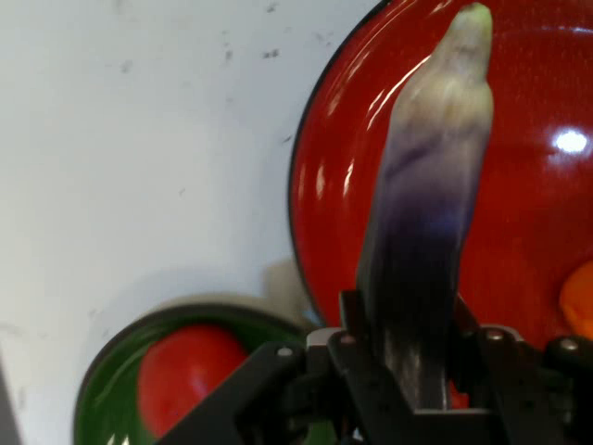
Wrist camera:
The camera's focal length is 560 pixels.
Q: Can you tell how far the eggplant seen at column 426, row 213 is from the camera?
A: 14.3 cm.
Q: Is pixel column 309, row 52 more remote from the camera than pixel column 21, row 101?
A: No.
Q: Could you estimate how far pixel column 197, row 67 is from the camera?
A: 33.2 cm.
Q: Can you tell how far pixel column 249, row 81 is from the camera?
A: 32.4 cm.
Q: How far do you reckon pixel column 384, row 103 is from the eggplant seen at column 426, row 213?
A: 16.2 cm.
Q: How far back from the lens is pixel column 384, row 103?
A: 29.3 cm.
Q: Distance from camera: which is greater, pixel column 12, row 19 or pixel column 309, row 37?
A: Pixel column 12, row 19.
